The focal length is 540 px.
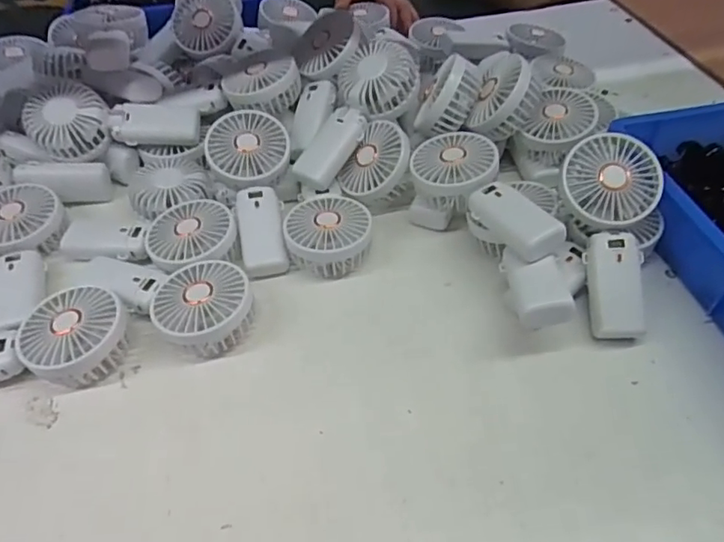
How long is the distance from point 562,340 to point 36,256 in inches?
20.49

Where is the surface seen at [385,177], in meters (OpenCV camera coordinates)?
(0.025, -0.099, 0.570)

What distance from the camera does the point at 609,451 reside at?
16.20 inches

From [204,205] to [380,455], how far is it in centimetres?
31.1

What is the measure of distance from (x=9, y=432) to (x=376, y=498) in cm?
30.8

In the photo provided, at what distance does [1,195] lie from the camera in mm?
588

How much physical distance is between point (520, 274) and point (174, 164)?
15.86 inches

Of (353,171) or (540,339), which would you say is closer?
(540,339)

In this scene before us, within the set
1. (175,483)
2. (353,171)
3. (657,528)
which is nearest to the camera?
(657,528)

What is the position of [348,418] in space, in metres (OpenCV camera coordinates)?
(-0.011, 0.123, 0.448)

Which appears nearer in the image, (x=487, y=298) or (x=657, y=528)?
(x=657, y=528)

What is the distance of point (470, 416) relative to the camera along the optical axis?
44.0 cm

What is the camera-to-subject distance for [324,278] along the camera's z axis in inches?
20.98

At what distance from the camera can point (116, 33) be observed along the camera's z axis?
69.4 centimetres

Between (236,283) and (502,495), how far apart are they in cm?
28.2

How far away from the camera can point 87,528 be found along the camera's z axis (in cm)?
39.7

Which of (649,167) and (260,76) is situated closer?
(649,167)

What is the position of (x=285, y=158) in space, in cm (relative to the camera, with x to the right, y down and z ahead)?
(-8.1, -12.0, 58.1)

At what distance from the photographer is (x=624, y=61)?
85.5 cm

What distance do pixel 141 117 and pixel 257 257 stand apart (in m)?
0.240

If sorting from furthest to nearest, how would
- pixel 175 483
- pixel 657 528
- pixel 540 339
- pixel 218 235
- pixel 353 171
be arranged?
pixel 353 171, pixel 218 235, pixel 540 339, pixel 175 483, pixel 657 528

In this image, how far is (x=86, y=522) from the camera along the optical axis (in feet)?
1.313

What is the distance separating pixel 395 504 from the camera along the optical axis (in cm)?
39.3
